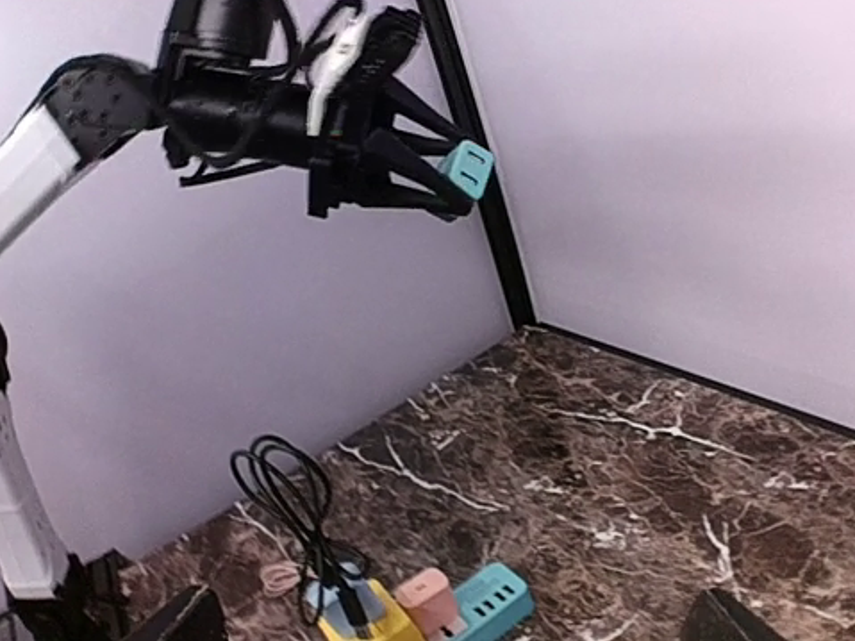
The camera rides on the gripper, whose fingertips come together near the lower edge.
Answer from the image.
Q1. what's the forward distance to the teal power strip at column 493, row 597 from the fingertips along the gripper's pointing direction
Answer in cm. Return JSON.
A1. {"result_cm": 26.9}

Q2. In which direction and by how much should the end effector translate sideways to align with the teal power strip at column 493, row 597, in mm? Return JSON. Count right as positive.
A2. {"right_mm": 31}

